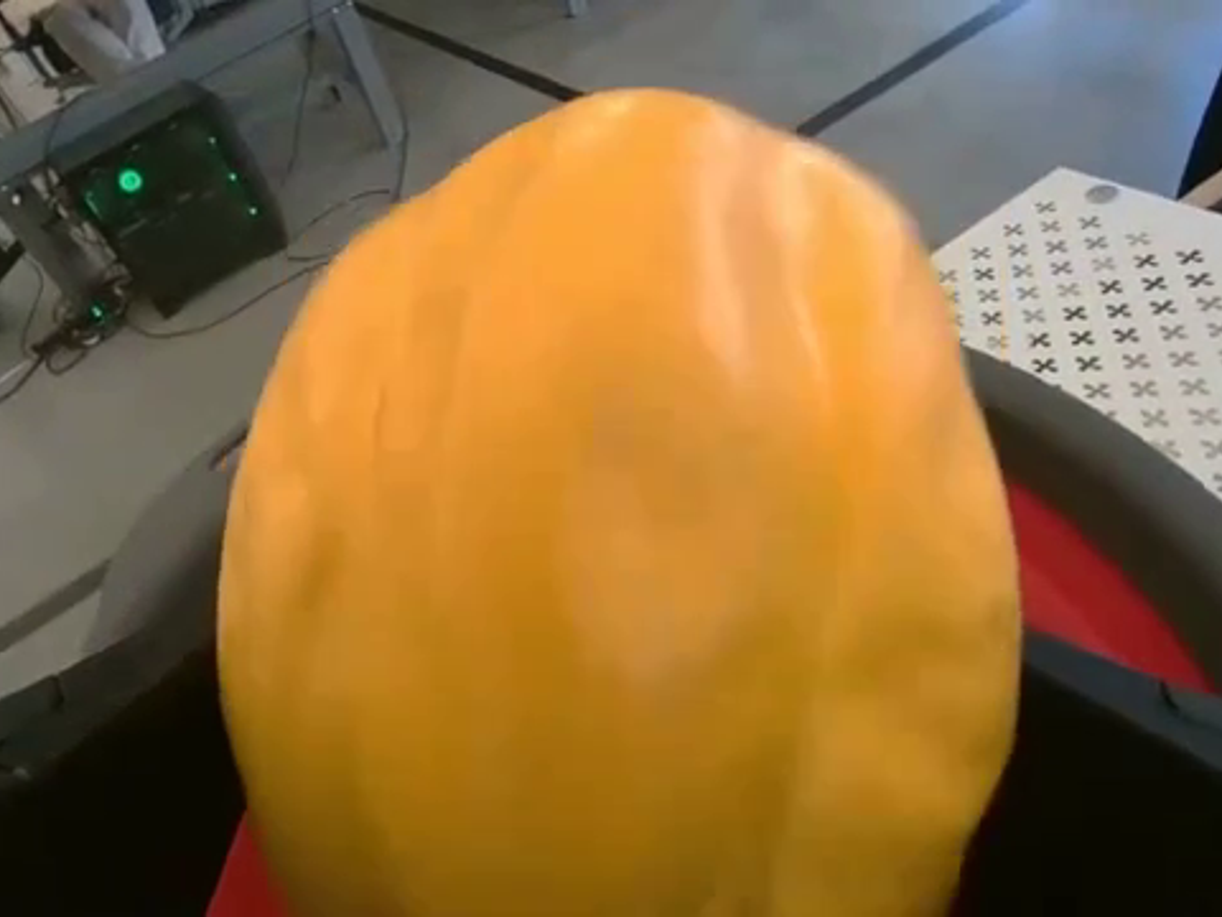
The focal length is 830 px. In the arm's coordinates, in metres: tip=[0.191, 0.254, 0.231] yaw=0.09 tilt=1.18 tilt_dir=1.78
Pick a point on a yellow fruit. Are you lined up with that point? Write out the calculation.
Yellow fruit: pixel (614, 510)
Going straight down, the gripper lands at: (593, 611)
Error right in the picture: about 0.010 m
Error up in the picture: about -0.023 m, ignoring height (the point only appears above the landing spot because of the viewpoint)
Picture right, in the arm's axes = (cos(yaw), sin(yaw)) = (cos(0.09), sin(0.09)) = (0.996, 0.090)
Picture up, in the arm's axes = (-sin(yaw), cos(yaw)) = (-0.090, 0.996)
Move = error right * picture right + error up * picture up = 0.010 * (0.996, 0.090) + (-0.023) * (-0.090, 0.996) = (0.012, -0.022) m
New position = tip + move = (0.191, 0.254) + (0.012, -0.022) = (0.203, 0.232) m
Distance to move = sqrt(0.012^2 + (-0.022)^2) = 0.025 m
Lined up (within 0.02 m)? 0.025 >= 0.02, so no
